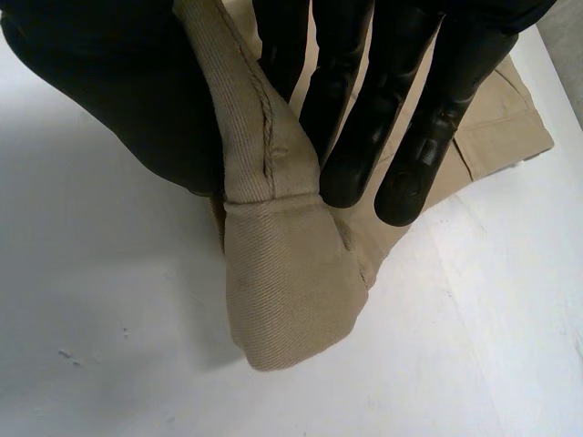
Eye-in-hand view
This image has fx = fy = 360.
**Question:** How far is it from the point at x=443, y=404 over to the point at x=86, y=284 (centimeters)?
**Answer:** The distance is about 18.6 cm.

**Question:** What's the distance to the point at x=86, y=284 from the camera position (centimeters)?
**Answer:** I'd estimate 11.4 cm.

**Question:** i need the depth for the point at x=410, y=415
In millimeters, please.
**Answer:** 176 mm or so.

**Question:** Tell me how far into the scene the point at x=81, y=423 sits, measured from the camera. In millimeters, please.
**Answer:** The depth is 104 mm.

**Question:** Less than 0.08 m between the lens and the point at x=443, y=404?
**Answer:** no

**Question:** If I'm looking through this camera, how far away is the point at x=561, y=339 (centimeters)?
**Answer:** 30.0 cm or so.

